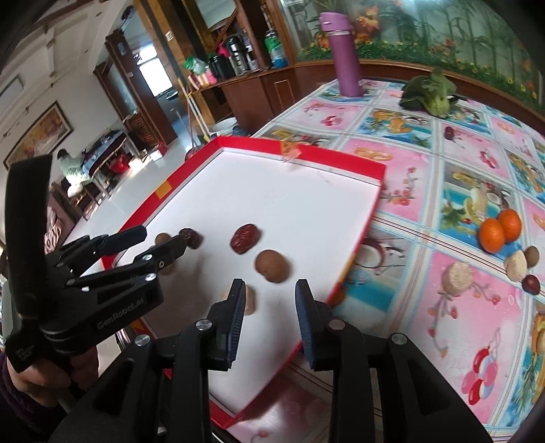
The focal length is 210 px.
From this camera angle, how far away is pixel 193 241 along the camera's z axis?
205 millimetres

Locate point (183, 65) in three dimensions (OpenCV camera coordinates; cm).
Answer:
(-79.6, -151.0, 135.6)

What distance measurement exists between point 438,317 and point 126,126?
5.168 meters

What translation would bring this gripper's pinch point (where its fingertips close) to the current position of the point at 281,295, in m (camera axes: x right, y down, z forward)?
(0.008, 0.014, 0.029)

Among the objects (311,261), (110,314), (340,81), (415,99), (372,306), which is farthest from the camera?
(340,81)

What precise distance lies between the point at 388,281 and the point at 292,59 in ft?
4.943

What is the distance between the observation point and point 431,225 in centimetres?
15.6

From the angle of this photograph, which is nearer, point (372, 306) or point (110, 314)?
point (110, 314)

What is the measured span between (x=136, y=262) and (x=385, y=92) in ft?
1.907

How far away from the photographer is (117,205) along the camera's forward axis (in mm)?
2306

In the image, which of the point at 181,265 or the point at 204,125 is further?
the point at 204,125

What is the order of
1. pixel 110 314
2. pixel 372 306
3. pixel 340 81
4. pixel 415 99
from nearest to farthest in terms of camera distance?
1. pixel 110 314
2. pixel 372 306
3. pixel 415 99
4. pixel 340 81

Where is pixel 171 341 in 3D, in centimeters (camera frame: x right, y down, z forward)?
(-4.1, 4.6, 7.1)

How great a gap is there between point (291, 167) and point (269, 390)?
23.9 cm

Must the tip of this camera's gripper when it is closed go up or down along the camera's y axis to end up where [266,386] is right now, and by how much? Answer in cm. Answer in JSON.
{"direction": "down", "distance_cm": 6.4}

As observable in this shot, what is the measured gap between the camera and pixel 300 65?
3.438ft

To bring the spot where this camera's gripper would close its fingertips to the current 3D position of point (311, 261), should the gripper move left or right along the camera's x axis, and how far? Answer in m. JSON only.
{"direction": "right", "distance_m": 0.034}

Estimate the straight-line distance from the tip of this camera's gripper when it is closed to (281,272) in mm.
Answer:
28

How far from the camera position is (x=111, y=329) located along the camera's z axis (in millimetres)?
80

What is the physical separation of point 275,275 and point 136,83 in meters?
3.787

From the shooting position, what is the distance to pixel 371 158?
0.238 metres

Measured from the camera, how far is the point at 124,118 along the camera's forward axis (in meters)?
3.203

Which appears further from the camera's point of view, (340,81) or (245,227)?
(340,81)

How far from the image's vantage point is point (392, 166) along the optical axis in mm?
219

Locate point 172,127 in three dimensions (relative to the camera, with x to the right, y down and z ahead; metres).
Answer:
(-1.706, -1.792, 3.062)

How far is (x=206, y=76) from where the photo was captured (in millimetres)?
1359

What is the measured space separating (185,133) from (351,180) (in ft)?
12.198
